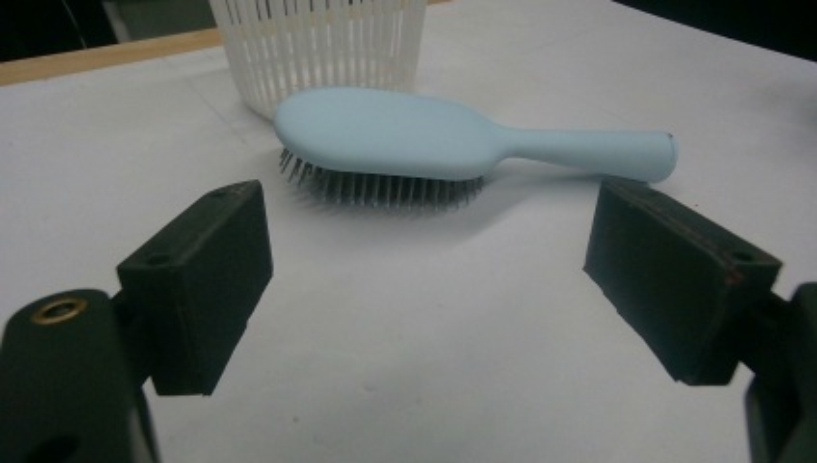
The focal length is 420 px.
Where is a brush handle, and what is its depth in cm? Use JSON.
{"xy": [634, 155], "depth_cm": 23.2}
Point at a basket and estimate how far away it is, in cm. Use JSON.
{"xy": [301, 43], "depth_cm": 23.9}
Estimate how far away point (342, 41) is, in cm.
23.6
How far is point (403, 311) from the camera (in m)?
0.176
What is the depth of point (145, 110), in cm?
27.6
